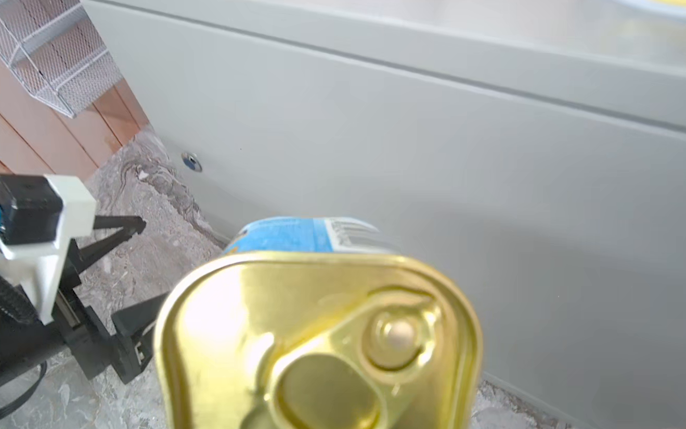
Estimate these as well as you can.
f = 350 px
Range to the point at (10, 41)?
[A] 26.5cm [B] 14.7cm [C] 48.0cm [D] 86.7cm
C
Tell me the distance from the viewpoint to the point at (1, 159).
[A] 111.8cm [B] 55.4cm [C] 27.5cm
B
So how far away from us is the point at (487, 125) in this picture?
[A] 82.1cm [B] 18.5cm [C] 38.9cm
B
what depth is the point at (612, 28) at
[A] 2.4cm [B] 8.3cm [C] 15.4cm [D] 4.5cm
C
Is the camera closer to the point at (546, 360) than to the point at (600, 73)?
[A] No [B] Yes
A
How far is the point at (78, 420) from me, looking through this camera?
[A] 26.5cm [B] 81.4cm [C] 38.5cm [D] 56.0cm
C
